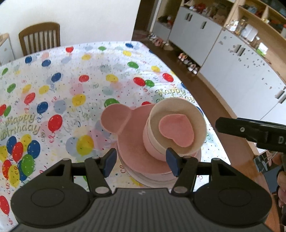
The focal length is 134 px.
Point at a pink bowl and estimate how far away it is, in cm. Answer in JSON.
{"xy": [150, 142], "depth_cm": 24.7}
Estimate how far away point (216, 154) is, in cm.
35.1
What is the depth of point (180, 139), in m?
0.25
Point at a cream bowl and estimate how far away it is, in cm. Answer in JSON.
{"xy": [180, 110], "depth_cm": 27.0}
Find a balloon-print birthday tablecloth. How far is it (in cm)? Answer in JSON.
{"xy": [62, 89], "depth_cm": 36.1}
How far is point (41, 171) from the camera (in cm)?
22.2
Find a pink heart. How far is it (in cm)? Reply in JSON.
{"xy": [177, 131], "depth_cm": 26.3}
